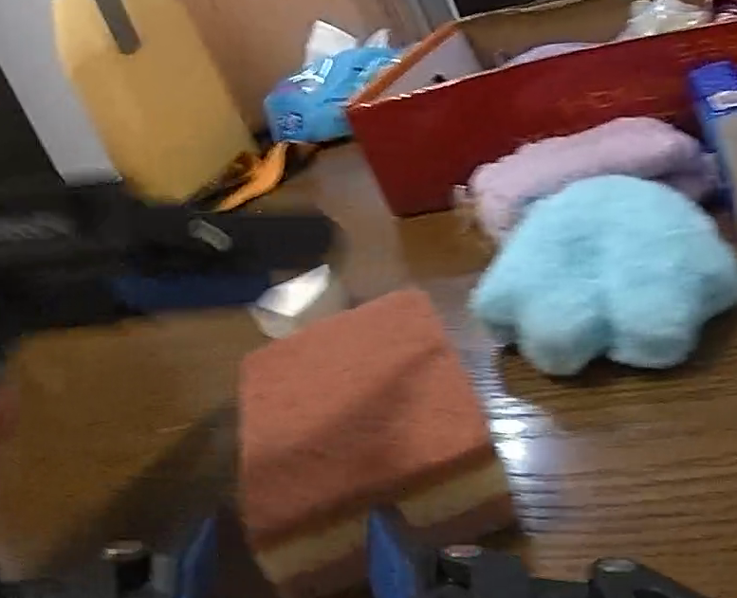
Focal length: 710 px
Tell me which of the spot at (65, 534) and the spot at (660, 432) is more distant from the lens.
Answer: The spot at (65, 534)
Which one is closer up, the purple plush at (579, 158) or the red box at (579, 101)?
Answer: The purple plush
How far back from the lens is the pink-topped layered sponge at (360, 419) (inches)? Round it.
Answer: Approximately 7 inches
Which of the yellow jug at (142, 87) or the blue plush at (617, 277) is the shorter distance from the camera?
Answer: The blue plush
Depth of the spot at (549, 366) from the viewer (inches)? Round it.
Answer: Approximately 9 inches
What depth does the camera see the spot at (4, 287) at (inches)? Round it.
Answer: Approximately 6 inches
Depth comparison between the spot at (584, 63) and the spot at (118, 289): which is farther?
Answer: The spot at (584, 63)
